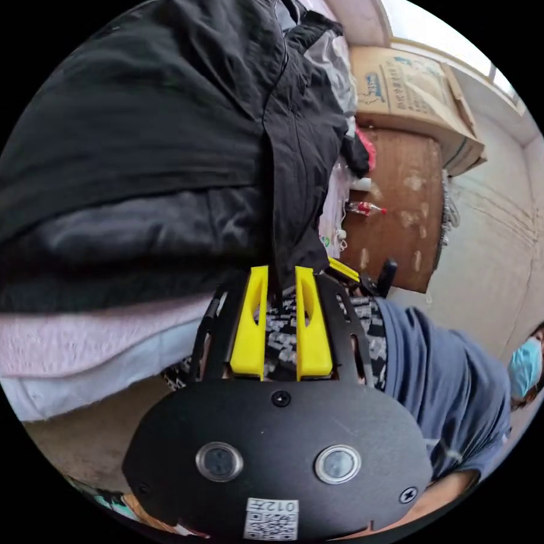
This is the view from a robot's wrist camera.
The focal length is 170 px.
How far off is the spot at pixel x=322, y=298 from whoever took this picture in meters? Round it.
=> 0.09 metres.
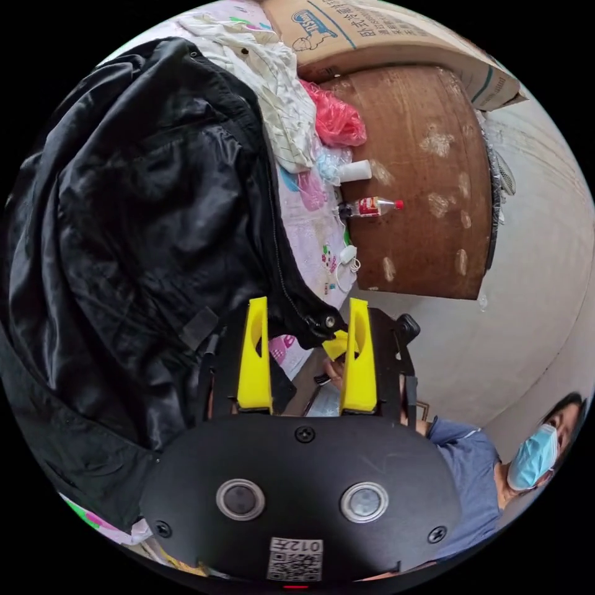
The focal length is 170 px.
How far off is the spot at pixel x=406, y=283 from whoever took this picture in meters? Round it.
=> 0.75 metres.
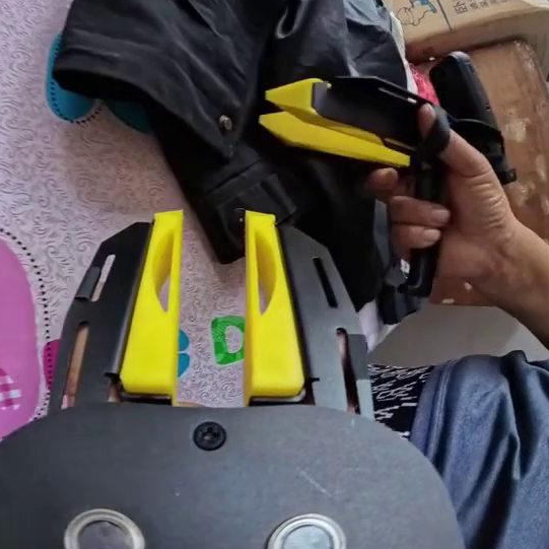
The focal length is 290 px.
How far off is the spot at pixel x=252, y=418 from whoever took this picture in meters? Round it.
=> 0.06 metres.
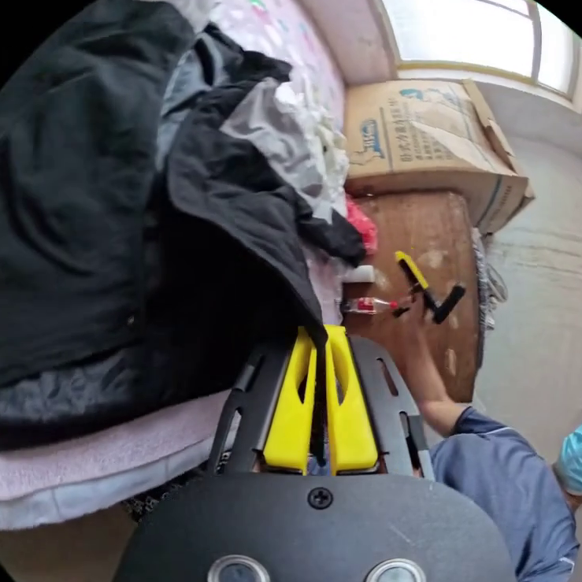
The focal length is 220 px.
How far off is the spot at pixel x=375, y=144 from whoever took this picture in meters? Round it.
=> 1.01 metres.
